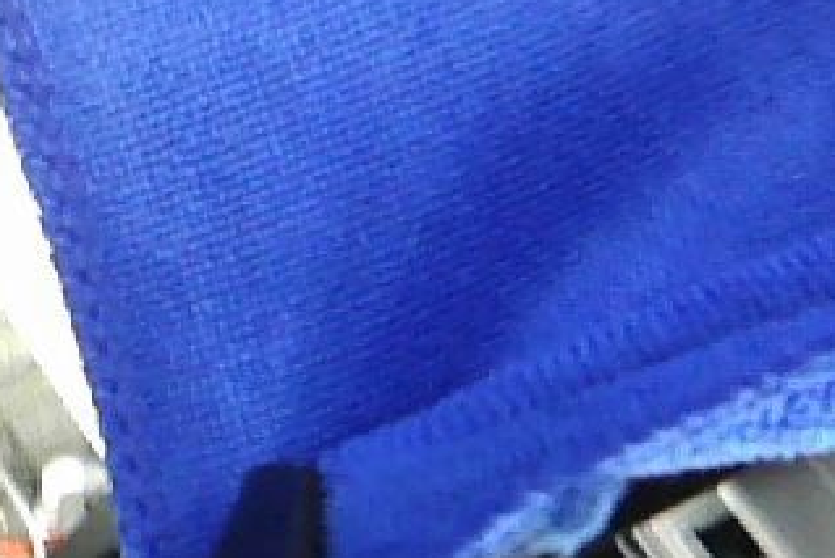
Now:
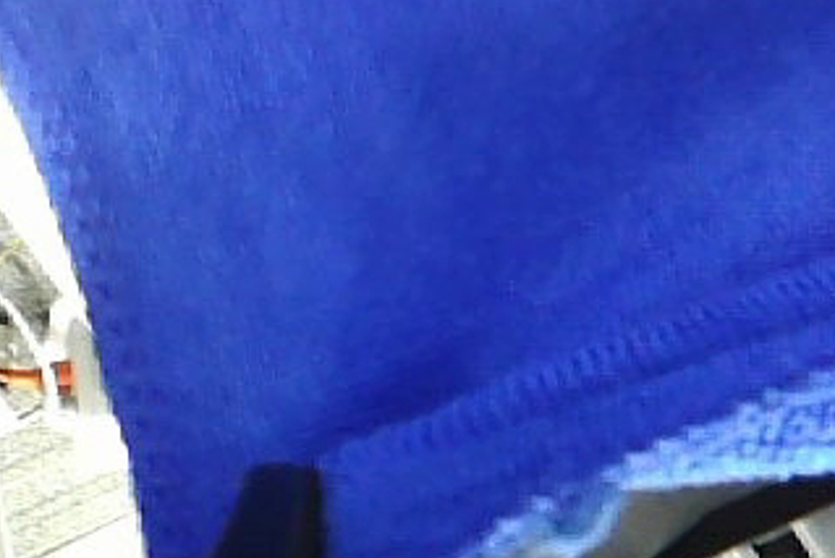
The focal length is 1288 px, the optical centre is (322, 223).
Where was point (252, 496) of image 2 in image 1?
on the gripper
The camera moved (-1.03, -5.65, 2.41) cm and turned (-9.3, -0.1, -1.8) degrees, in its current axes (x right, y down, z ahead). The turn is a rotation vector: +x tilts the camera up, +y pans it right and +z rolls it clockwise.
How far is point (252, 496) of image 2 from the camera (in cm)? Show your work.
Same point in image 1: it moves with the camera, so can't triangulate
Depth: about 10.9 cm
